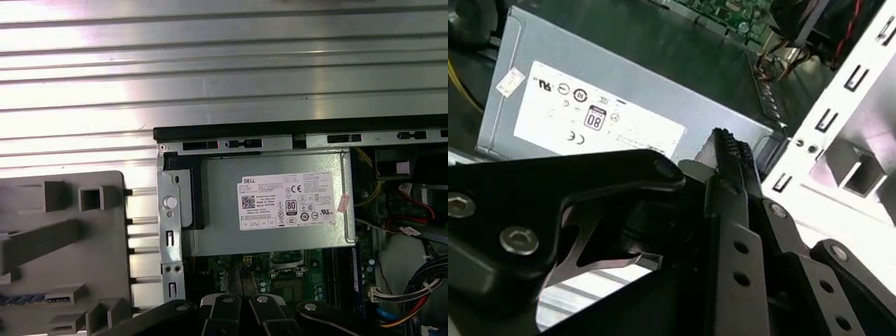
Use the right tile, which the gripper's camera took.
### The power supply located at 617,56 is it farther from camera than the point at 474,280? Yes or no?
Yes.

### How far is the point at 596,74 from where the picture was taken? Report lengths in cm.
20.8 cm.

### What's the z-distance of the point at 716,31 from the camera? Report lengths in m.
0.339 m.

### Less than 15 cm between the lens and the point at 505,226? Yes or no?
Yes.

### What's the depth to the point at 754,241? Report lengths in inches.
3.7 in.

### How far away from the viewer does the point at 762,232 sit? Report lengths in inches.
4.4 in.

